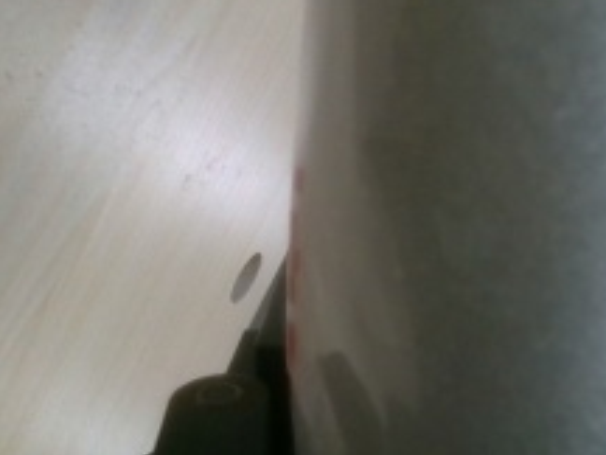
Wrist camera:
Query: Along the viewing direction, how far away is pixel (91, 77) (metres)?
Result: 0.259 metres.
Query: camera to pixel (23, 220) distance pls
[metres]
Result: 0.262 metres.
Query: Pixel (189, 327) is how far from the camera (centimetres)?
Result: 49.2 centimetres.
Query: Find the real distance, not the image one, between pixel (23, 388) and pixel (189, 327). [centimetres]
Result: 17.9 centimetres.
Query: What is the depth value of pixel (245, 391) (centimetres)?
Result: 8.0 centimetres.
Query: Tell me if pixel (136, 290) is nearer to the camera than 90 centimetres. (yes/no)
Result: Yes.
